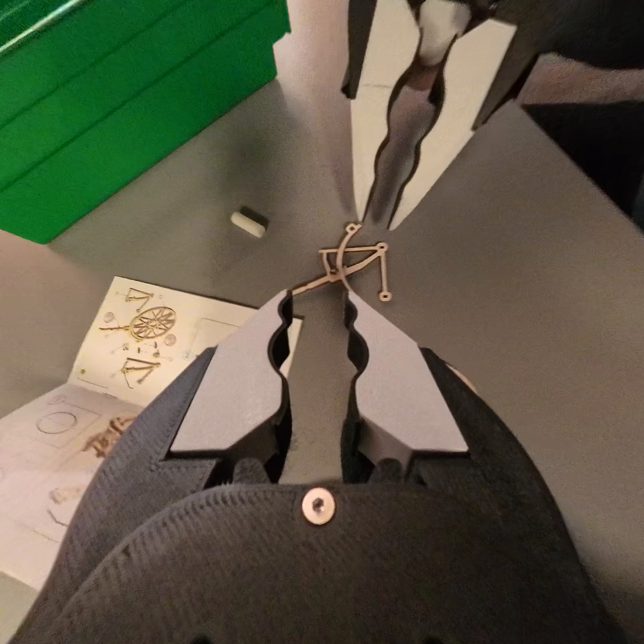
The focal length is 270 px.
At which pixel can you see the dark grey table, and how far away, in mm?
[488,313], 179 mm

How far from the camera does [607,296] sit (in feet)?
0.565

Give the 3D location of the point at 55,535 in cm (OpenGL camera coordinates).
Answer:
(-12.4, -10.0, -12.6)

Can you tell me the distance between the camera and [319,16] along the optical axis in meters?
0.269

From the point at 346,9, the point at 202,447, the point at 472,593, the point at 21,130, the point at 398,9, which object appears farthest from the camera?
the point at 346,9

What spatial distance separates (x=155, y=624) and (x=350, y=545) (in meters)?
0.029

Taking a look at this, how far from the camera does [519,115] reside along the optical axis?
0.698ft

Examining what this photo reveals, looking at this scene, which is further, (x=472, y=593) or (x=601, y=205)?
(x=601, y=205)

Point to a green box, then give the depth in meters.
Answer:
(122,104), 0.198 meters

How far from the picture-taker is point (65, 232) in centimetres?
24.2

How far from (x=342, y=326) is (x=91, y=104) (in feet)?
0.760

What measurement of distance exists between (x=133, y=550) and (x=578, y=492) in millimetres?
209

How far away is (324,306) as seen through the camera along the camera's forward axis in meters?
0.195

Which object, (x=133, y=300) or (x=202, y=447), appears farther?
(x=133, y=300)

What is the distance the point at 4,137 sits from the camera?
172mm

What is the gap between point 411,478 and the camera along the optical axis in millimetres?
65

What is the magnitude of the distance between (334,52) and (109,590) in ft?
1.202

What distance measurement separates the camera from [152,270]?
22.1 cm

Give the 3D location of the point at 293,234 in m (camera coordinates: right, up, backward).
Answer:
(-0.022, 0.069, -0.212)
